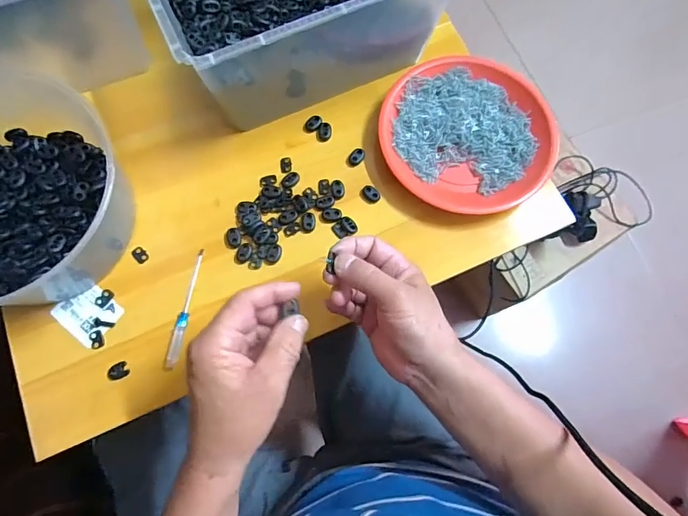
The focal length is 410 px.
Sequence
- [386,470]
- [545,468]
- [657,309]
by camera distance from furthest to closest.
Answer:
[657,309], [386,470], [545,468]

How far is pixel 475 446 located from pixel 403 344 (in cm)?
10.0

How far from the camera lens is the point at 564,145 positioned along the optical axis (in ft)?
2.67

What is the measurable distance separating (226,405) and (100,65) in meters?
0.48

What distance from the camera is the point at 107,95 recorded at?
0.51 m

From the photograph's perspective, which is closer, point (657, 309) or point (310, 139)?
point (310, 139)

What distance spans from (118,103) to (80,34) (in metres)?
0.11

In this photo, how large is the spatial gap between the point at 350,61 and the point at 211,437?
41.6 centimetres

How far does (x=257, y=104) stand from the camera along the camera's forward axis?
18.63 inches

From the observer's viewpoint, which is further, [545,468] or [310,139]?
[310,139]

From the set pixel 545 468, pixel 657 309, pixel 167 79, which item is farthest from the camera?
pixel 657 309

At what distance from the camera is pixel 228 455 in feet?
0.90

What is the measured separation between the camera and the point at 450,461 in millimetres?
426

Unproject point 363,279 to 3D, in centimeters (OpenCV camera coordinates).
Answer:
(1.5, 1.7, 32.5)

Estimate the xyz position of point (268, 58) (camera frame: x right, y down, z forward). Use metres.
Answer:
(-0.082, -0.218, 0.451)

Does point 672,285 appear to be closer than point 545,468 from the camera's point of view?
No

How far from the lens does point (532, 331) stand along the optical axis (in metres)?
1.13

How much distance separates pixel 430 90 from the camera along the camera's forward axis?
491 mm

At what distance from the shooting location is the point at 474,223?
45.7 cm

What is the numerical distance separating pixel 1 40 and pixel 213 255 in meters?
0.37

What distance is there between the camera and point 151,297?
0.43 m

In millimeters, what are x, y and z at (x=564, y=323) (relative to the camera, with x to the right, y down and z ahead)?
(575, 172, 1083)

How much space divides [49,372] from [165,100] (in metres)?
0.33
